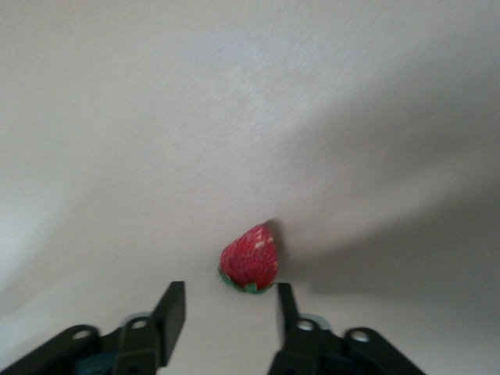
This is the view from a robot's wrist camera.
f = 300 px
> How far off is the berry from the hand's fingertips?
0.023 m
